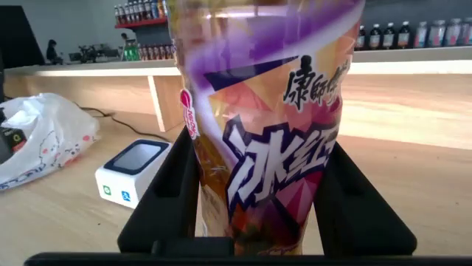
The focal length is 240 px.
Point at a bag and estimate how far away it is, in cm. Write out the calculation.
Pixel: (60, 128)
Opposite edges: (29, 97), (54, 170)
Apparent size = √((54 − 29)² + (170 − 97)²) = 77 px
True size ≈ 17.6 cm
Distance from the camera = focal length × true size / apparent size = 240 × 17.6 / 77 = 54.9 cm
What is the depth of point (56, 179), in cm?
52.7
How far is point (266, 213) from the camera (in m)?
0.087
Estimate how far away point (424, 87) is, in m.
0.435
